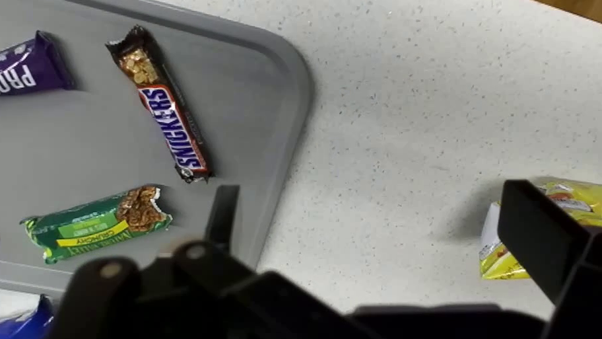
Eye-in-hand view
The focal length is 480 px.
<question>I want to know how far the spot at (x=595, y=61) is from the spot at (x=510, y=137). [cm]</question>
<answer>~9.1 cm</answer>
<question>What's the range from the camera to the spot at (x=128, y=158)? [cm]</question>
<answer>~42.0 cm</answer>
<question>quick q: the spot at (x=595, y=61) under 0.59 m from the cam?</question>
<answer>Yes</answer>
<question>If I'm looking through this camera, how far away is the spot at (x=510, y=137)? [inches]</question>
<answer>~17.6 in</answer>
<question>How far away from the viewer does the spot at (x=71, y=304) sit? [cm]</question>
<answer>~9.4 cm</answer>
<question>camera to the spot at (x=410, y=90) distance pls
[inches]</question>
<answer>~16.4 in</answer>
